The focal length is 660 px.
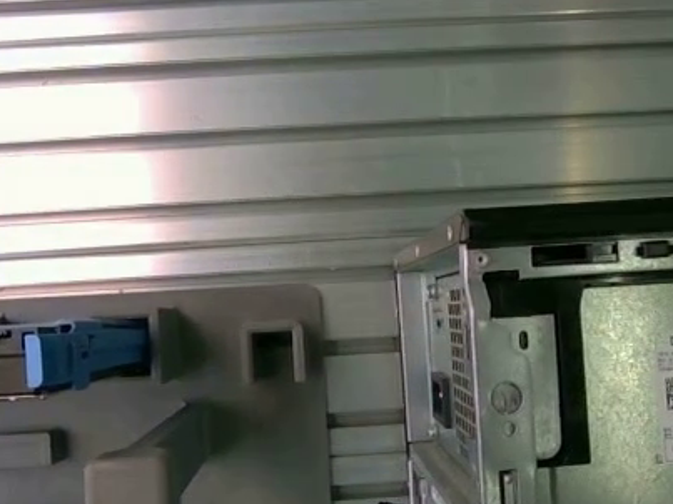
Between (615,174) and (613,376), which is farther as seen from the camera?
(615,174)

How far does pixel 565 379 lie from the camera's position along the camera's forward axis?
19.5 centimetres

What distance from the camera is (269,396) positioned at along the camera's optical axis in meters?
0.353

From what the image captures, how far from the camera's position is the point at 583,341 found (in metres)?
0.206

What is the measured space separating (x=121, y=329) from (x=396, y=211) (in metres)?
0.163

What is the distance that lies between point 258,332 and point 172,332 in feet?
0.162

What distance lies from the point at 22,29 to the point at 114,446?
23.7cm

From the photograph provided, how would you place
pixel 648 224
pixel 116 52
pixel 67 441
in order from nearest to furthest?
pixel 648 224 < pixel 67 441 < pixel 116 52

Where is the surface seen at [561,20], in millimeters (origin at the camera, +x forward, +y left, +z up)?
(384, -128, 131)

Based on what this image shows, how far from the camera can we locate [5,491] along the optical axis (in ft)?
1.115

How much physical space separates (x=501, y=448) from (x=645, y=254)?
0.073m

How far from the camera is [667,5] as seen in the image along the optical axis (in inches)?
15.23

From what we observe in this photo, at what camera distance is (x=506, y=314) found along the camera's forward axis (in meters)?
0.196

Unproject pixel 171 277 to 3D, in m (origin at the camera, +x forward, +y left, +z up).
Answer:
(0.363, 0.091, -0.015)

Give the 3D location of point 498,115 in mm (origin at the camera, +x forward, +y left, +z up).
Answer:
(378, -91, 76)

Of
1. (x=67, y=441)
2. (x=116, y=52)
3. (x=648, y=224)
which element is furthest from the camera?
(x=116, y=52)

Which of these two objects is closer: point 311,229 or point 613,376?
point 613,376

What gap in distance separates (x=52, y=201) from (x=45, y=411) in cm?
11.5

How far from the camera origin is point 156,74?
37.2cm

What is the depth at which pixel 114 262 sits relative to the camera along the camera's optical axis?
14.27 inches

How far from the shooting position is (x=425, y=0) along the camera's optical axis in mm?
381

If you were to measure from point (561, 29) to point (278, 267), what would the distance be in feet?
0.691
